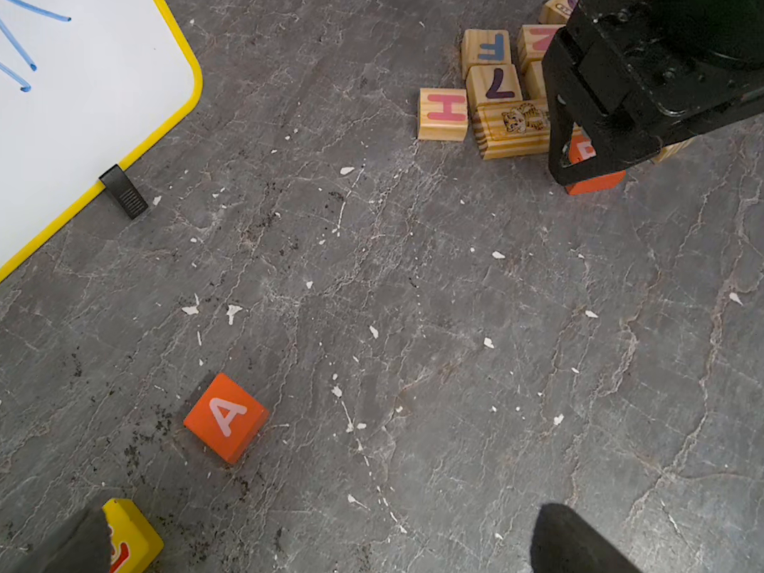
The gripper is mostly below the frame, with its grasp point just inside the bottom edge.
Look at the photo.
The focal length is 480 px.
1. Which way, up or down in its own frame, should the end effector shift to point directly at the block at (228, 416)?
down
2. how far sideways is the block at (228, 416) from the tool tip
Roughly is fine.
5 cm to the left
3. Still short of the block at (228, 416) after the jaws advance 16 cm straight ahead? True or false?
false
